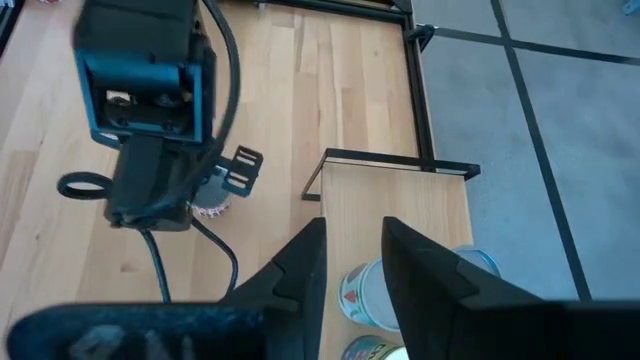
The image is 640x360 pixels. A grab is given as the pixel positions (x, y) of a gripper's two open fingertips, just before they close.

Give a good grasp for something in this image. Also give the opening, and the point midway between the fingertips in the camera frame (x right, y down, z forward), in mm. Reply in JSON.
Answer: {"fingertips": [[212, 254], [233, 240]], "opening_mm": 35, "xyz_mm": [-139, 101, 475]}

